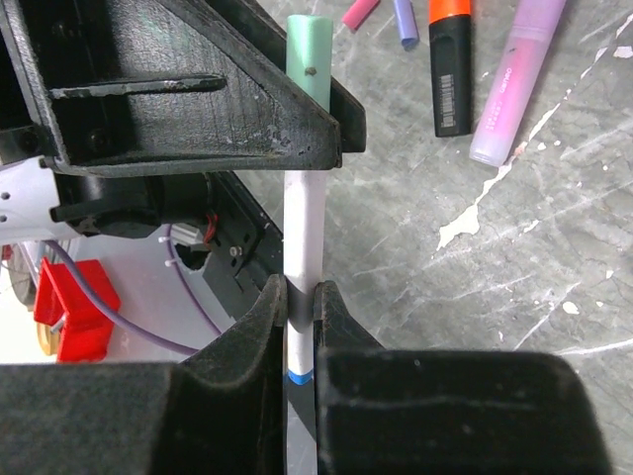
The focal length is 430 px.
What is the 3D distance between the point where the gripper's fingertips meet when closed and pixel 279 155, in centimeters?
5.2

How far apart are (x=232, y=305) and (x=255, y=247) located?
0.248 ft

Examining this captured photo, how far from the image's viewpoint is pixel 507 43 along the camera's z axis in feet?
0.80

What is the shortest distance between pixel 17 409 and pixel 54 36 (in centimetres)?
11.9

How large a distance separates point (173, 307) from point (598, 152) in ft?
1.59

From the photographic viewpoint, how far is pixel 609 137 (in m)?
0.23

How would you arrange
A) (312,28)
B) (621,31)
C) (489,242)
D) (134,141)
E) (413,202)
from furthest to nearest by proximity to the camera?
(413,202)
(489,242)
(621,31)
(134,141)
(312,28)

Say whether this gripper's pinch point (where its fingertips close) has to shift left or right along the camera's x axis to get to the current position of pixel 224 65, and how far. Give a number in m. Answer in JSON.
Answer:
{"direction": "left", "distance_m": 0.022}

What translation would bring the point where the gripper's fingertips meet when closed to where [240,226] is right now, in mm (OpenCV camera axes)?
(-74, -29, 286)

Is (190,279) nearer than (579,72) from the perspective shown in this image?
No

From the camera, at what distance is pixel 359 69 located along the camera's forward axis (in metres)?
0.33

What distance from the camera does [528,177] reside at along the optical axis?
0.841ft

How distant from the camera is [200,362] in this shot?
7.6cm

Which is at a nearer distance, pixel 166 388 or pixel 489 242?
pixel 166 388

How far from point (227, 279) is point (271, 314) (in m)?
0.37

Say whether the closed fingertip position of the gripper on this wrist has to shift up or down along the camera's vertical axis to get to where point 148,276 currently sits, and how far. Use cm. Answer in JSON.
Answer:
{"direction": "down", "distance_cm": 3.5}

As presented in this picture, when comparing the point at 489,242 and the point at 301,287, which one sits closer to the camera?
the point at 301,287

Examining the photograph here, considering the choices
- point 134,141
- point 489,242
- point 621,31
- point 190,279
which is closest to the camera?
point 134,141

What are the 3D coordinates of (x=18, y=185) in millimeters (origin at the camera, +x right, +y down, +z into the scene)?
(-239, -42, 346)

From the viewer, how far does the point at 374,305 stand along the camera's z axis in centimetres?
34.3

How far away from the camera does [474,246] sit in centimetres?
28.3

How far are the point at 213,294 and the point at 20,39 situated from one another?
0.40m

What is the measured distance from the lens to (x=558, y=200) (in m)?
0.25

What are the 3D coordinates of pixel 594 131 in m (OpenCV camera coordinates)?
(0.153, -0.059, 0.231)

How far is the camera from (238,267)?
1.455ft

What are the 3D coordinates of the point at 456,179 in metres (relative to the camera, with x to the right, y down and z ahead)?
(0.095, -0.039, 0.288)

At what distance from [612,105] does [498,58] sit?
0.07 meters
